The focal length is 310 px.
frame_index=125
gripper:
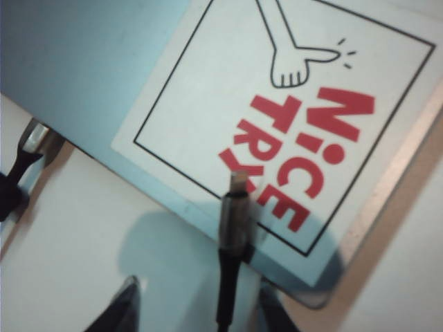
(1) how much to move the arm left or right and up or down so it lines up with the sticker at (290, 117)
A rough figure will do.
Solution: right: 0.03 m, up: 0.04 m
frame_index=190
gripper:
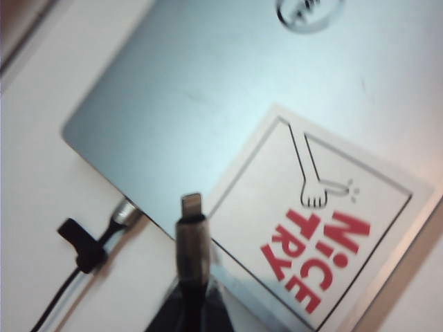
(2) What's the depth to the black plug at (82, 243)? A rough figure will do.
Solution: 0.22 m
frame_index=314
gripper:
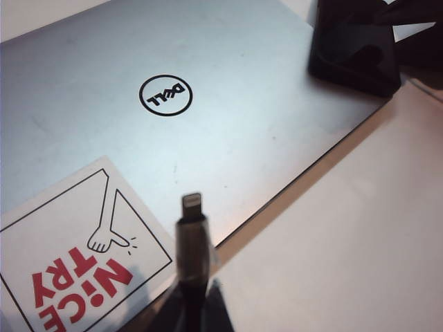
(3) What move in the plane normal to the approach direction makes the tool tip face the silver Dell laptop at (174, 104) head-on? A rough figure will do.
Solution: left: 0.03 m, up: 0.01 m
